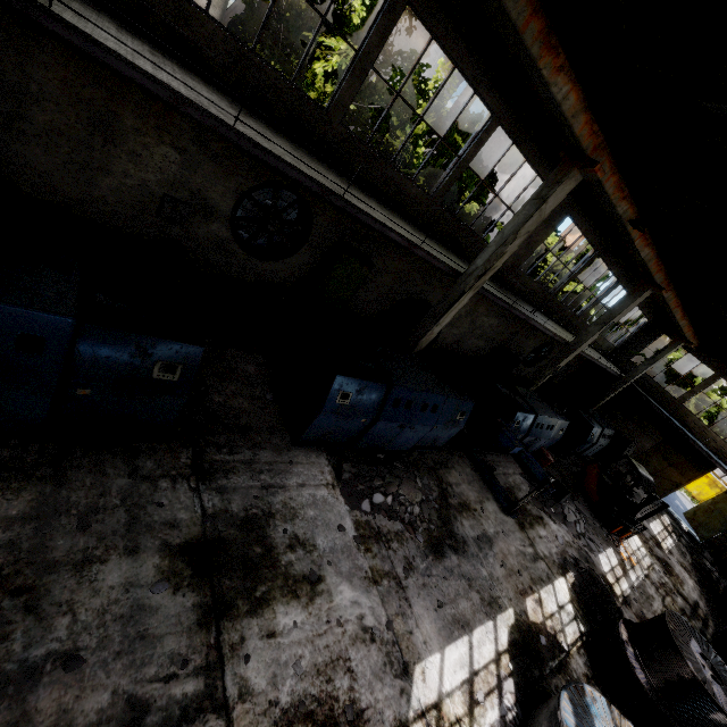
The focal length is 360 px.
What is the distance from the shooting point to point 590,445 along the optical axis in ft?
63.4

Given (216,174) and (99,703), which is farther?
(216,174)

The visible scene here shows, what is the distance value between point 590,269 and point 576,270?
17843 mm

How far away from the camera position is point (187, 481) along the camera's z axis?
5570 millimetres

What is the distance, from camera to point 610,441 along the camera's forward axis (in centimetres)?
2073

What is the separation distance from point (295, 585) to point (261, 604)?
1.97 ft

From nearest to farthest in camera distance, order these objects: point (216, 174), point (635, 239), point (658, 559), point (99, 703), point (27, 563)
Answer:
point (99, 703) → point (27, 563) → point (216, 174) → point (635, 239) → point (658, 559)

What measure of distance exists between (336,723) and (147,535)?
3352mm

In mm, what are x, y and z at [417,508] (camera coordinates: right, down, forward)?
(1188, 3188, 8000)

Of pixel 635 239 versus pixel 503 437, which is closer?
pixel 503 437

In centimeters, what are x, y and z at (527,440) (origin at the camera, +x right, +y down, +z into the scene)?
(615, 287, 1362)

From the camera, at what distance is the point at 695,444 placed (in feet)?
68.4

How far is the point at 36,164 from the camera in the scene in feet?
23.4

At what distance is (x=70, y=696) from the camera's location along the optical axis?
11.2 feet

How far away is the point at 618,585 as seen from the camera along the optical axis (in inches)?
458

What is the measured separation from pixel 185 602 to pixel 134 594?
591 millimetres

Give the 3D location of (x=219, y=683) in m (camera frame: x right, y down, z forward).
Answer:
(-1.63, 3.64, 4.13)

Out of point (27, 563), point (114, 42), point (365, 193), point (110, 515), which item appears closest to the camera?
point (27, 563)

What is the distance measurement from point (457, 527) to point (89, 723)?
7.23 meters

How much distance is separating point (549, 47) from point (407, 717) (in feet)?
35.6

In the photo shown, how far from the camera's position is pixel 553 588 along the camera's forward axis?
9359 mm

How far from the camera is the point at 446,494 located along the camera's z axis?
9461 mm

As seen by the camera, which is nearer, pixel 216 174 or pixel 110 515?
pixel 110 515
